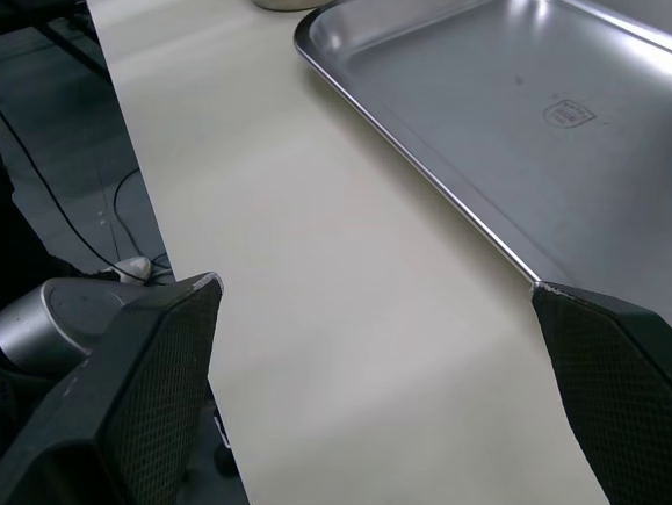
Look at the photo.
Looking through the camera, the point at (271, 347) is about 168mm away.
The distance from the camera to the point at (197, 19) is 369mm.
The distance from the camera to the point at (189, 255) is 205mm.
